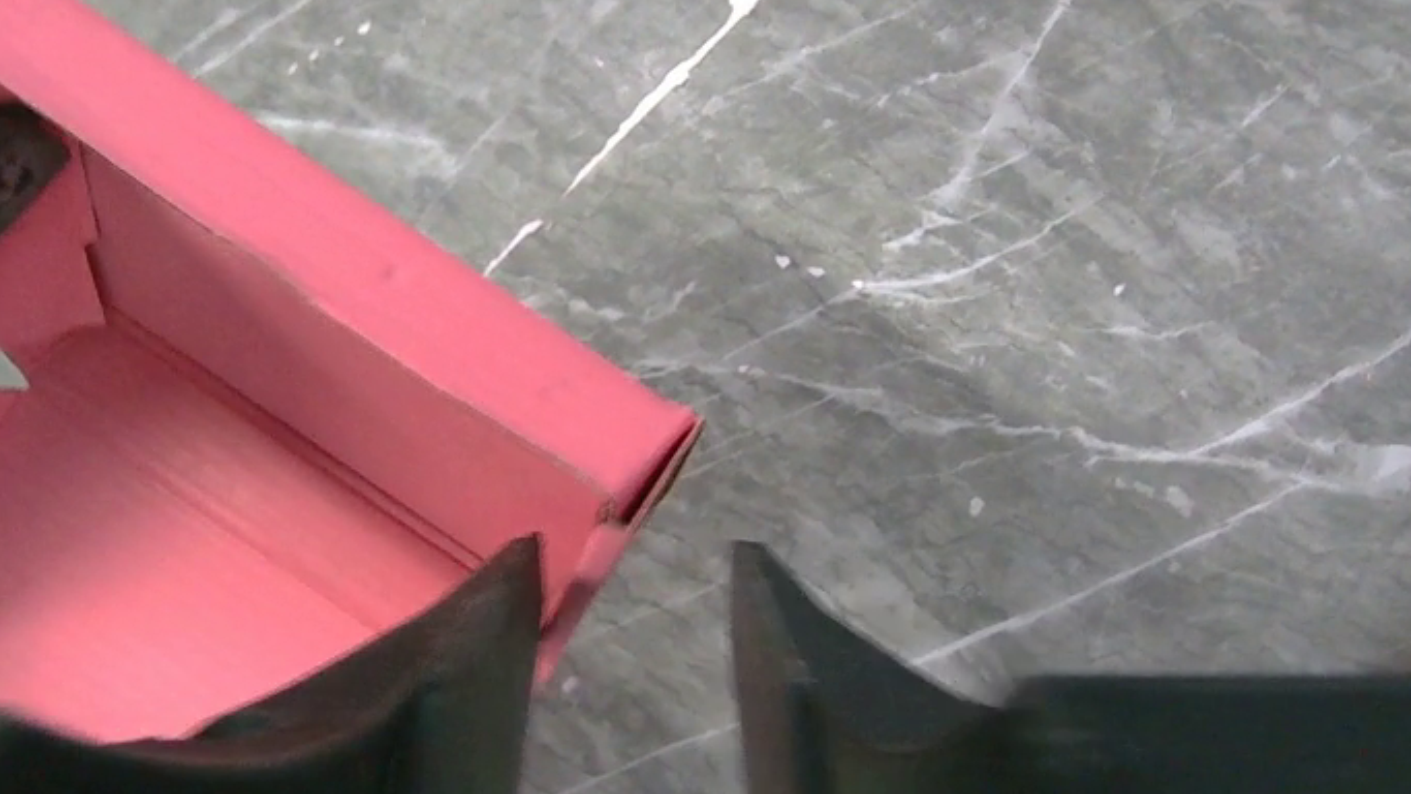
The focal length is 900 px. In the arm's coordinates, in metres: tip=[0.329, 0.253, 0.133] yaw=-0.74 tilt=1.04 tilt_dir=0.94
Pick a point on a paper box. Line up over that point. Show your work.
Paper box: at (100, 544)
Where the gripper would land: (638, 559)
Error right in the picture ≈ -0.113 m
Error up in the picture ≈ 0.004 m
Picture right, in the arm's axes = (cos(yaw), sin(yaw)) = (cos(-0.74), sin(-0.74)) = (0.738, -0.674)
Picture up, in the arm's axes = (-sin(yaw), cos(yaw)) = (0.674, 0.738)
Move = error right * picture right + error up * picture up = -0.113 * (0.738, -0.674) + 0.004 * (0.674, 0.738) = (-0.081, 0.079) m
New position = tip + move = (0.329, 0.253) + (-0.081, 0.079) = (0.248, 0.332) m
Distance to move = sqrt((-0.081)^2 + 0.079^2) = 0.113 m
Lined up before the move (within 0.02 m)? 0.113 >= 0.02, so no
